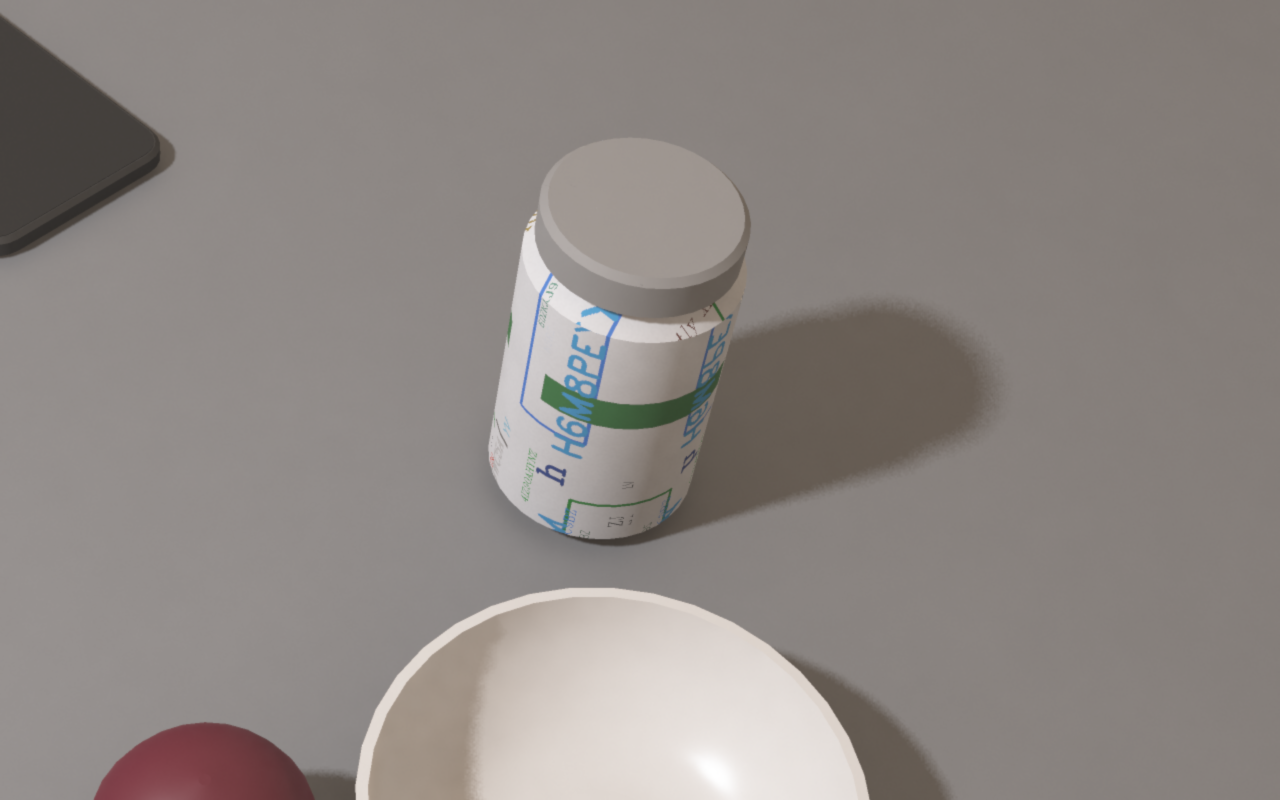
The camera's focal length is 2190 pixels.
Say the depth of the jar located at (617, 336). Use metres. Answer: About 0.574 m.
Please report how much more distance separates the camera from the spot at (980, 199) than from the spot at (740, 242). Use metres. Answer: About 0.195 m.
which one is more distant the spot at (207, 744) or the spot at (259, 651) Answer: The spot at (259, 651).
